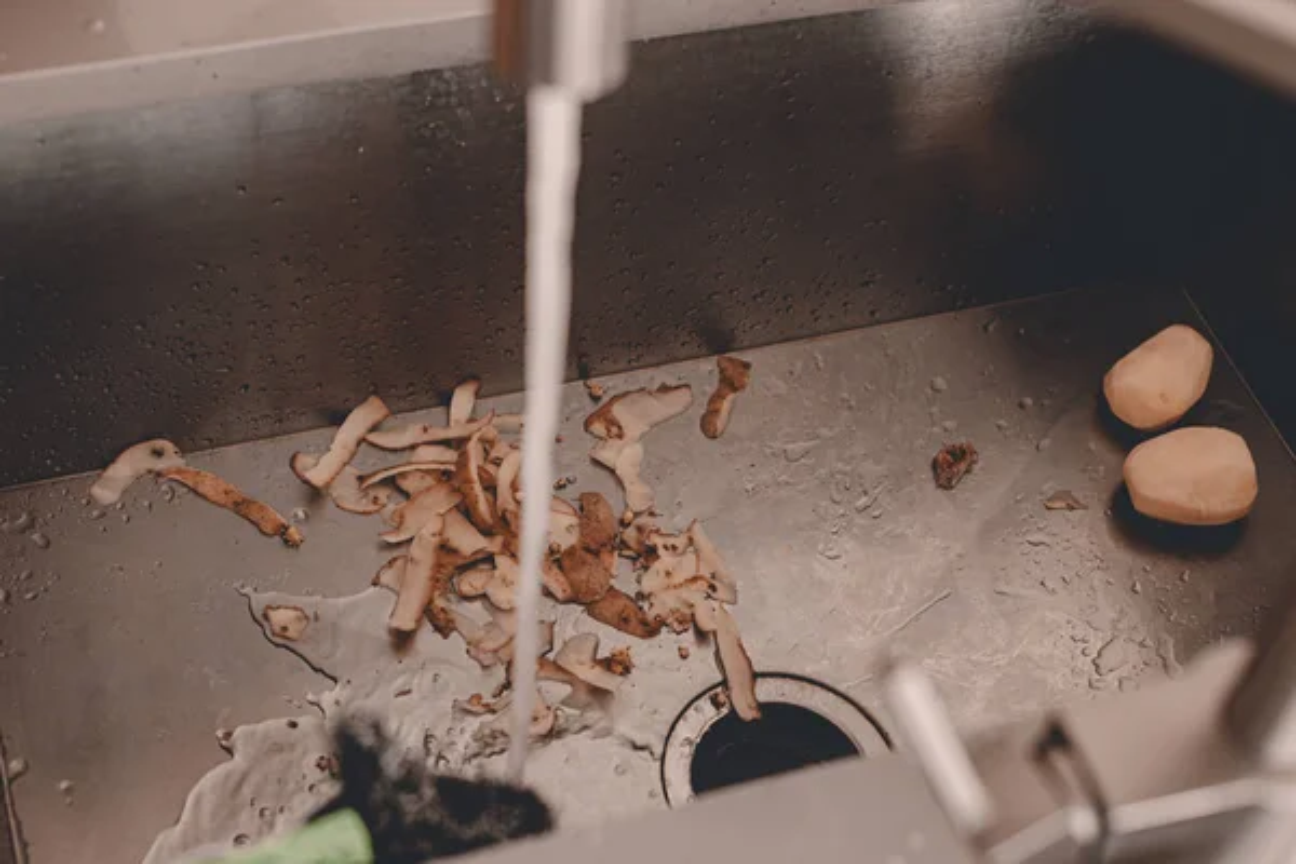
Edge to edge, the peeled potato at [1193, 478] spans 52 mm.
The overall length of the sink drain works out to 110 mm.
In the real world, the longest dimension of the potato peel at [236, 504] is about 86 mm.
